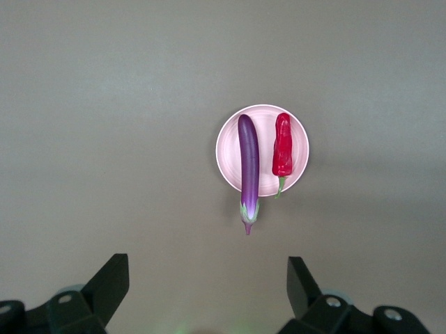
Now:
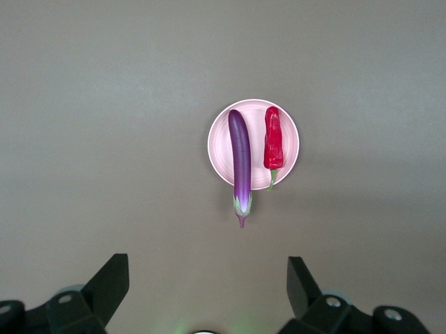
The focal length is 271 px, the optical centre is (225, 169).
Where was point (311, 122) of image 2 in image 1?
[321, 129]
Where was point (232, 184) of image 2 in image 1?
[239, 189]
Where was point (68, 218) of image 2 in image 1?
[70, 218]
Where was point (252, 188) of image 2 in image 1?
[259, 194]
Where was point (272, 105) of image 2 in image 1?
[283, 111]
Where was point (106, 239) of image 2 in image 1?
[109, 239]
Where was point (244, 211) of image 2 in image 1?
[251, 218]
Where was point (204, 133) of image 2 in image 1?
[212, 137]
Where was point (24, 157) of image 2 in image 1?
[27, 154]
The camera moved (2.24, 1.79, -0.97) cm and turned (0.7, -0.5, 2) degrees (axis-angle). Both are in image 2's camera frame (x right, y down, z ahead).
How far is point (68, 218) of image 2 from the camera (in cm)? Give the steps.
Same point in image 1: (70, 218)
Lens distortion: small
Corrected for the turn = (70, 218) rotated by (-0.7, 0.5, -2) degrees = (75, 227)
Parallax in y = 227 - 218 = 9 px, too small to triangulate
Depth ≈ 66.7 cm
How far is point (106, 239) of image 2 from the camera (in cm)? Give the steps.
Same point in image 1: (109, 239)
Lens distortion: small
Corrected for the turn = (109, 239) rotated by (-0.7, 0.5, -2) degrees = (114, 246)
Parallax in x = 114 - 106 = 8 px, too small to triangulate
Depth ≈ 67.2 cm
